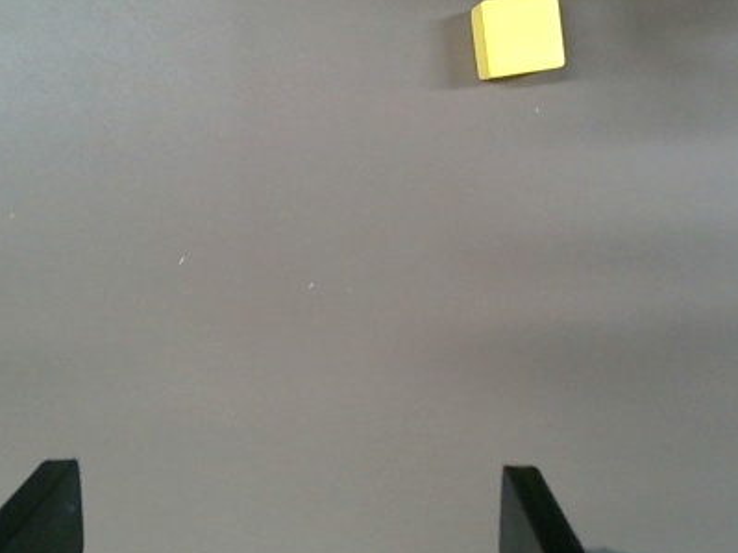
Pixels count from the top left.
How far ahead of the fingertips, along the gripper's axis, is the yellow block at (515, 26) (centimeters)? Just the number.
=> 31.6
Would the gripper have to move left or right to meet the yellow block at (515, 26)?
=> right
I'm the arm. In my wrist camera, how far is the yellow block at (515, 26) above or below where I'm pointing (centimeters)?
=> up: 15.1
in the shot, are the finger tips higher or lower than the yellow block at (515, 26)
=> lower
